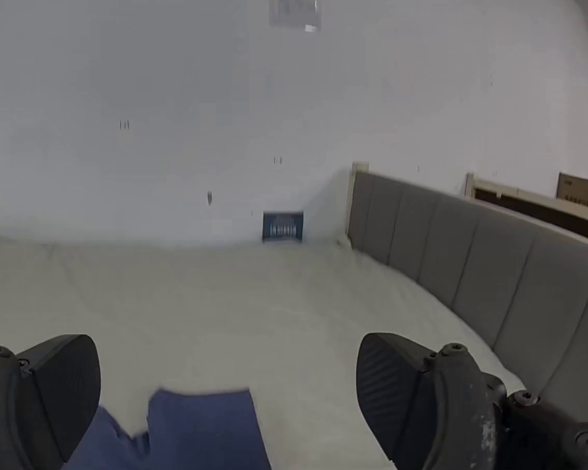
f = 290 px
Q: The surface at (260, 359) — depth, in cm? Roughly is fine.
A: 55
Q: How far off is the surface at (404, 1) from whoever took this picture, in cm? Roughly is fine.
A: 112
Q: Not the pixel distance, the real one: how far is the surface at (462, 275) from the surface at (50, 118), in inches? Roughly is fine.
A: 57
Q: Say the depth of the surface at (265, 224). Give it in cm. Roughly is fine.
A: 123
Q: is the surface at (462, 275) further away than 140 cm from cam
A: no
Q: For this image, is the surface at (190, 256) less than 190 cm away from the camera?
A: yes
